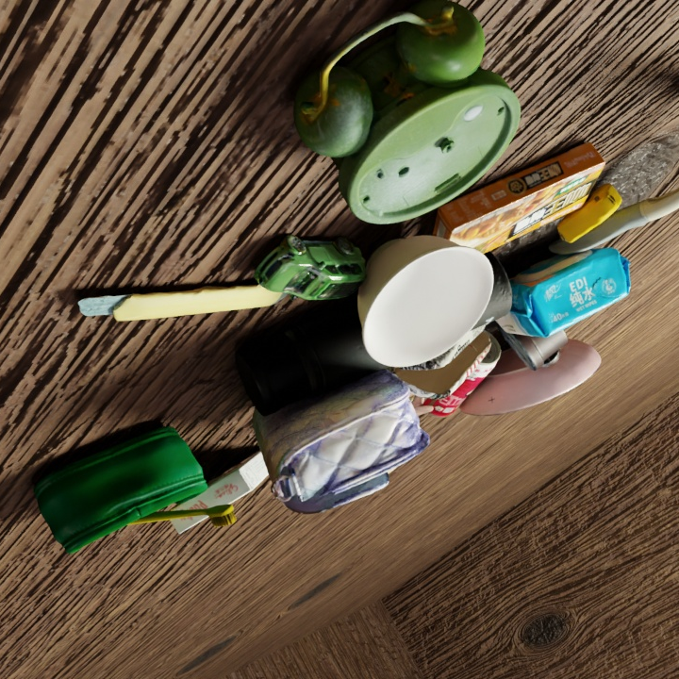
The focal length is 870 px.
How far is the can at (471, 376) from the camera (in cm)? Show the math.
Edge pixels: (497, 340), (423, 415)
Real size across the view ≈ 12.7 cm
Size in pixels = √((497 - 423)² + (415 - 340)²) = 105 px
Distance = focal length × real size / size in pixels = 870 × 12.7 / 105 = 105.2 cm
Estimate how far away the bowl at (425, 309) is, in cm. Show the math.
Edge pixels: (357, 296), (491, 296)
Real size across the view ≈ 10.7 cm
Size in pixels = 491 - 357 = 134 px
Distance = focal length × real size / size in pixels = 870 × 10.7 / 134 = 69.5 cm
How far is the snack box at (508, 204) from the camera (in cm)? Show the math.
Edge pixels: (433, 234), (604, 160)
Real size across the view ≈ 15.8 cm
Size in pixels = √((604 - 433)² + (234 - 160)²) = 186 px
Distance = focal length × real size / size in pixels = 870 × 15.8 / 186 = 73.9 cm
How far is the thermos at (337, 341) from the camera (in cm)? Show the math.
Edge pixels: (239, 379), (510, 297)
Real size across the view ≈ 25.0 cm
Size in pixels = √((510 - 239)² + (379 - 297)²) = 283 px
Distance = focal length × real size / size in pixels = 870 × 25.0 / 283 = 76.9 cm
